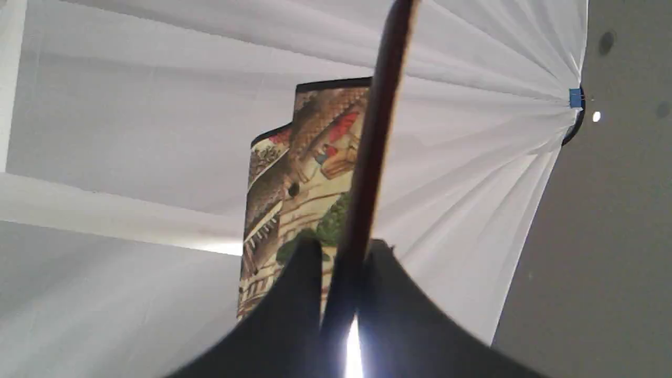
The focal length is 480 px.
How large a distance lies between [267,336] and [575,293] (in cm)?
241.1

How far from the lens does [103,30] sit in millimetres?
1120

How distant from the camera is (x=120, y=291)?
1.22 metres

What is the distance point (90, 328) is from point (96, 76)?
631mm

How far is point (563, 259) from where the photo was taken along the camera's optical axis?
84.31 inches

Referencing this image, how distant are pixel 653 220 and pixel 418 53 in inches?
63.58

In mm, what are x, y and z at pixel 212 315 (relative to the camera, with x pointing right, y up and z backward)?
(-333, -363, -1266)

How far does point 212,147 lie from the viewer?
1204 millimetres

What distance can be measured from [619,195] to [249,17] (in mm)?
1810

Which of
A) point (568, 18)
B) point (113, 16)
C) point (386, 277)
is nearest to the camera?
point (386, 277)

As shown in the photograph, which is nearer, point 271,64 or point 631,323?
point 271,64

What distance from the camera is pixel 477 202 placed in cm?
133.7

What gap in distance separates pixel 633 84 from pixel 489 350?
2448 millimetres

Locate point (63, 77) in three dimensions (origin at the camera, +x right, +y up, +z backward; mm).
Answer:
(-642, 231, -1125)

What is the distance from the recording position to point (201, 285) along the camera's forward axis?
1.25 metres

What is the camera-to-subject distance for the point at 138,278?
48.26 inches

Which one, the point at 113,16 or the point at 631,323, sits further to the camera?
the point at 631,323

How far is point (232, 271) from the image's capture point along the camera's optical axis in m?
1.26

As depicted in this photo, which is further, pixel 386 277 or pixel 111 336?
pixel 111 336

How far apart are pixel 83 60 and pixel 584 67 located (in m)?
1.29

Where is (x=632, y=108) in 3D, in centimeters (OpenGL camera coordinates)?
(128.3, 30.2, -212.2)

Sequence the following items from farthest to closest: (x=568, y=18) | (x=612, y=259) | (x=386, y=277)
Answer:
1. (x=612, y=259)
2. (x=568, y=18)
3. (x=386, y=277)

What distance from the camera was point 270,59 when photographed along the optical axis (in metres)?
1.19
